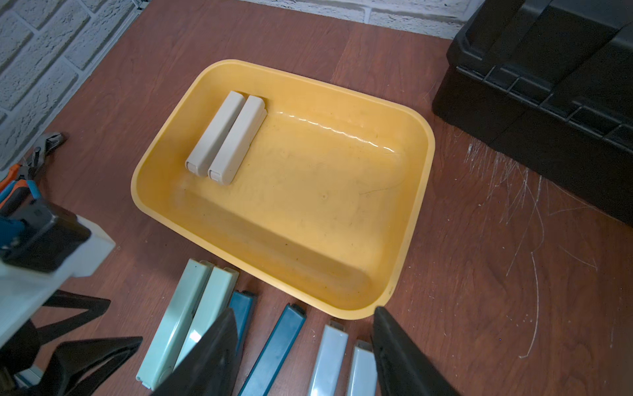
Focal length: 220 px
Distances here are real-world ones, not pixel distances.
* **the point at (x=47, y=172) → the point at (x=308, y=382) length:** 538 millimeters
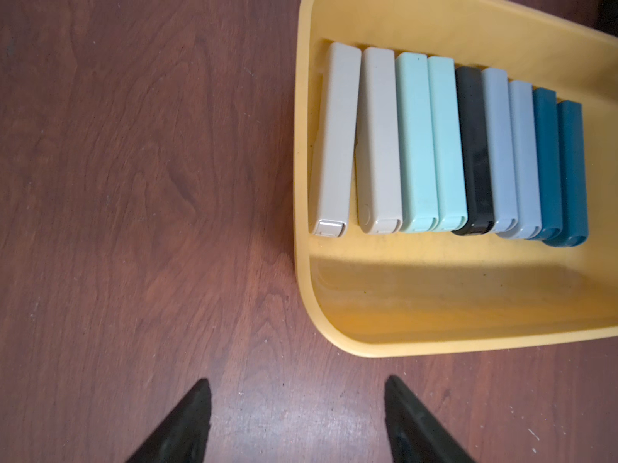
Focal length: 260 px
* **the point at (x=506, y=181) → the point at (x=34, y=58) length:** 380 millimeters
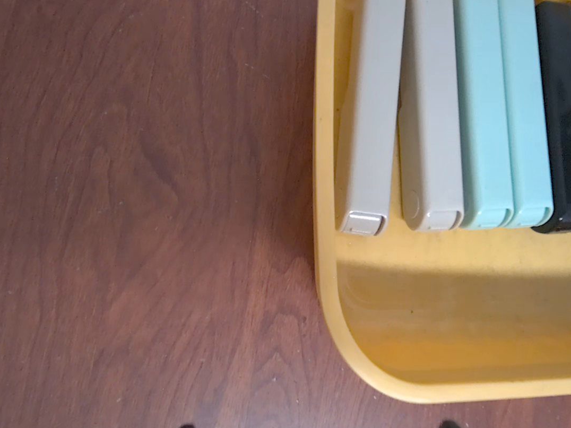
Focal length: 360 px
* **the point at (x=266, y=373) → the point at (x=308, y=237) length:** 79 millimeters
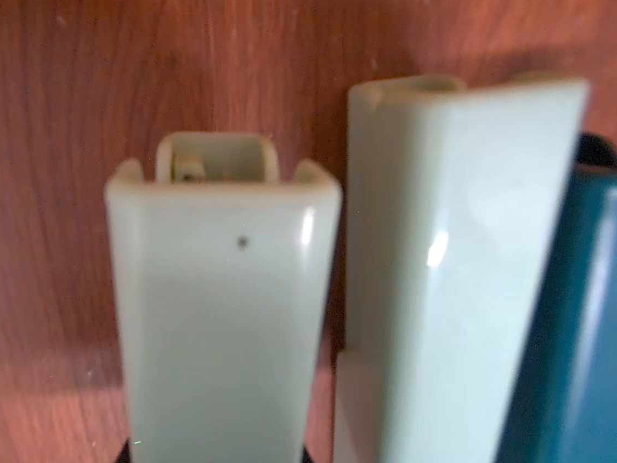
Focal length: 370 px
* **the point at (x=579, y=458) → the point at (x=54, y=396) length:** 134 millimeters
